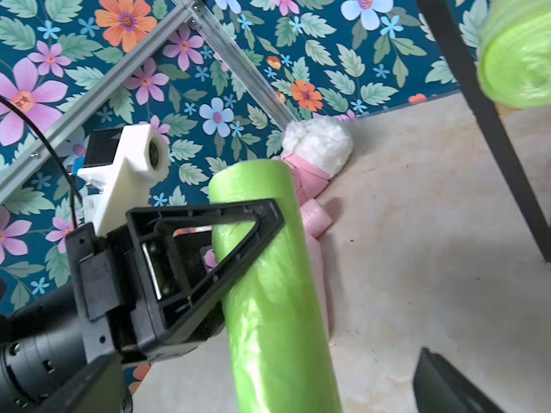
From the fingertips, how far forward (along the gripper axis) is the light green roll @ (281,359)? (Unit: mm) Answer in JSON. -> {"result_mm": 33}
